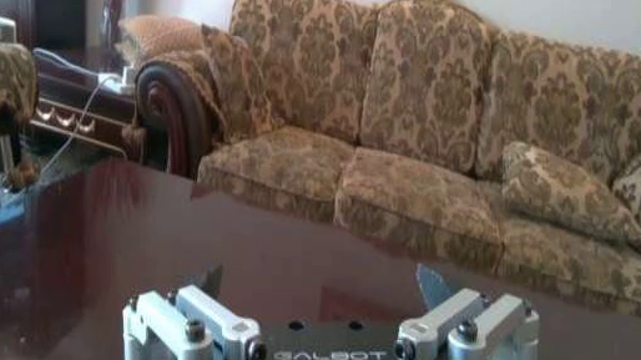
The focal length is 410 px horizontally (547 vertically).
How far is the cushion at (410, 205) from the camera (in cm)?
135.0
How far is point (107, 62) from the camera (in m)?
2.183
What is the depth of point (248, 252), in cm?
89.7
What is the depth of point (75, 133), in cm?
182.7
